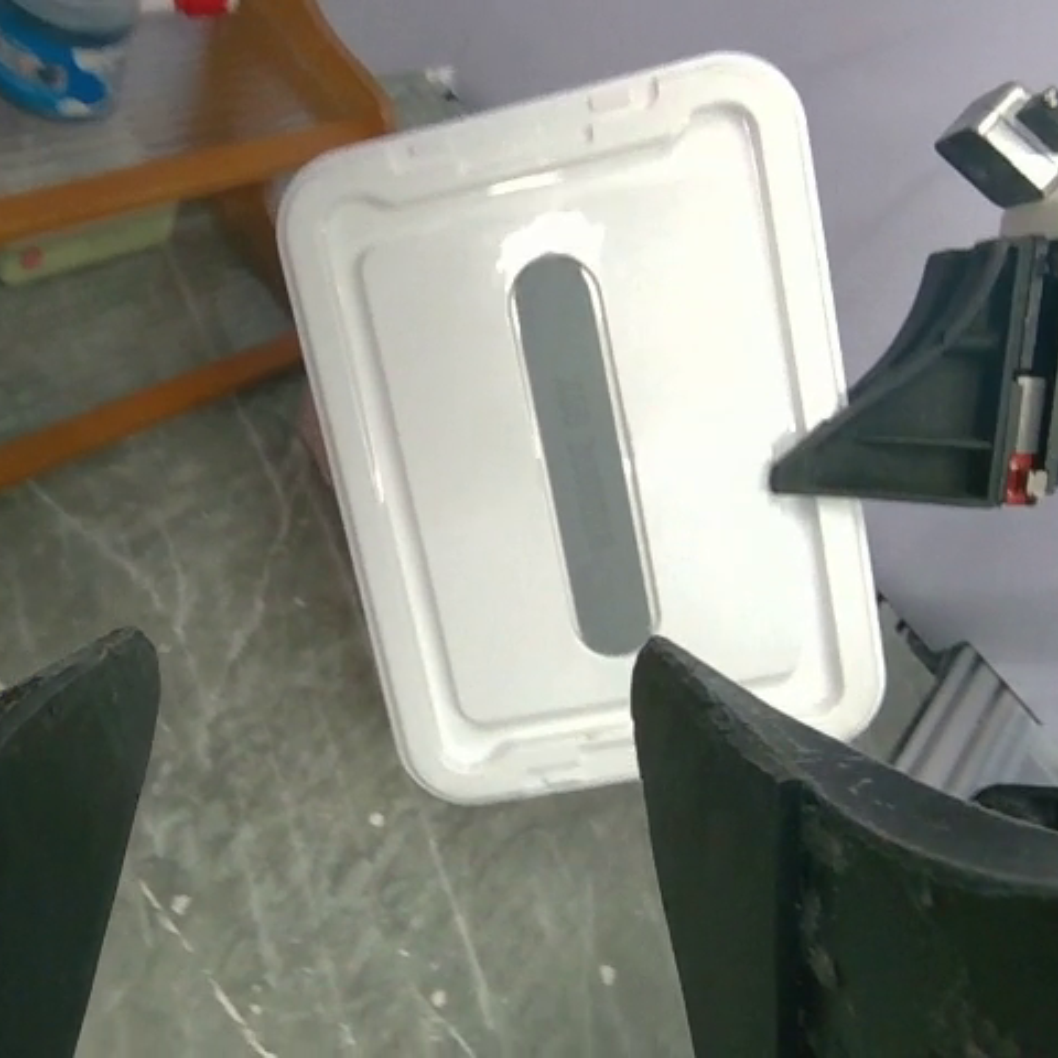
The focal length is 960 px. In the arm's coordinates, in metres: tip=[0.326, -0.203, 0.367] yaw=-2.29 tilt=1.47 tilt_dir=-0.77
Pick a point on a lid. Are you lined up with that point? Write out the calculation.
Lid: pixel (560, 274)
Going straight down, the gripper lands at: (68, 960)
Error right in the picture ≈ 0.107 m
Error up in the picture ≈ 0.230 m
Picture right, in the arm's axes = (cos(yaw), sin(yaw)) = (cos(-2.29), sin(-2.29)) = (-0.659, -0.752)
Picture up, in the arm's axes = (-sin(yaw), cos(yaw)) = (0.752, -0.659)
Move = error right * picture right + error up * picture up = 0.107 * (-0.659, -0.752) + 0.230 * (0.752, -0.659) = (0.102, -0.232) m
New position = tip + move = (0.326, -0.203) + (0.102, -0.232) = (0.428, -0.435) m
Length of the move = sqrt(0.102^2 + (-0.232)^2) = 0.253 m
Lined up (within 0.02 m)? 0.253 >= 0.02, so no
